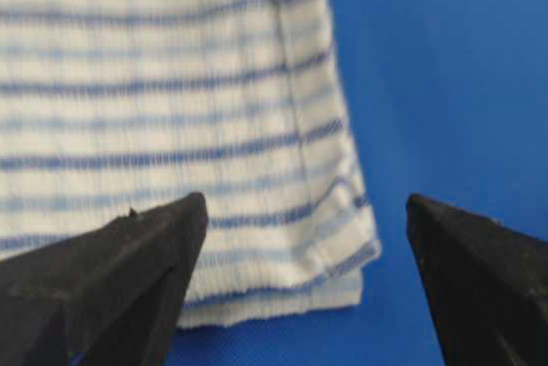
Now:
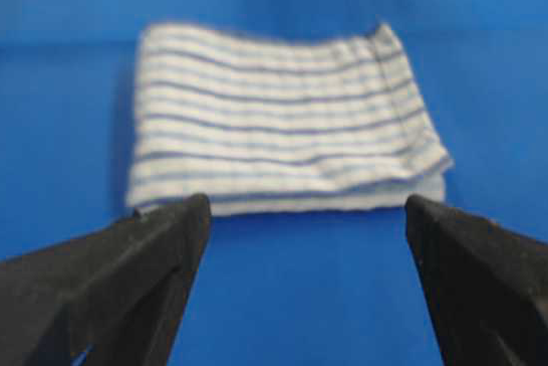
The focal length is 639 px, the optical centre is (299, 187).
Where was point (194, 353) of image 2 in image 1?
out of view
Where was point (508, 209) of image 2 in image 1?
hidden
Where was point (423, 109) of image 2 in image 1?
[343, 121]
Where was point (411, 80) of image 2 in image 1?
[328, 54]
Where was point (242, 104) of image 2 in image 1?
[9, 95]
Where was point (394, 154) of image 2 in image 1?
[282, 220]
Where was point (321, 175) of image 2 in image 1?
hidden
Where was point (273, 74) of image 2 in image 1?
[76, 24]
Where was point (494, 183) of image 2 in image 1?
hidden
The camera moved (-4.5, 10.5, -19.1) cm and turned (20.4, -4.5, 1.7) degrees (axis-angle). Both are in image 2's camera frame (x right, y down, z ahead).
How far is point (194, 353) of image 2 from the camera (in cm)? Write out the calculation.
In image 1: out of view, so can't triangulate
Depth by eye ≈ 31.4 cm
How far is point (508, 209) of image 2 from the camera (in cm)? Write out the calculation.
In image 1: hidden, so can't triangulate
Depth by eye ≈ 36.8 cm
